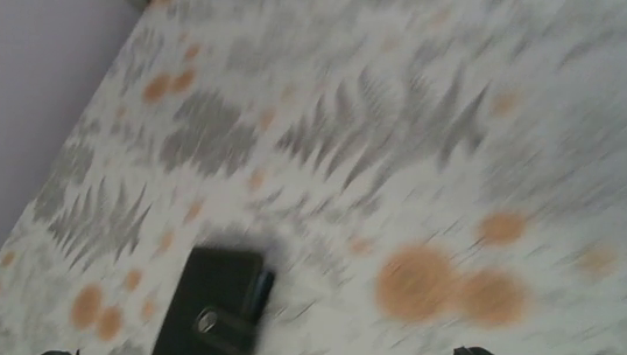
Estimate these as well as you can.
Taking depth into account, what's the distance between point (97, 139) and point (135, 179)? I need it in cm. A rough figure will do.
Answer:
approx. 11 centimeters
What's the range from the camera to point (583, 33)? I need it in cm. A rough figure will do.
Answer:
approx. 31 centimeters
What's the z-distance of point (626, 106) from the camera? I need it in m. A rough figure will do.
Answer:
approx. 0.28 meters
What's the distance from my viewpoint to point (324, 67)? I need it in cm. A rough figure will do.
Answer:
approx. 41 centimeters
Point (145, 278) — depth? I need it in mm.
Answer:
approx. 396 millimeters
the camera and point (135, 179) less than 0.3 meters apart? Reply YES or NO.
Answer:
NO
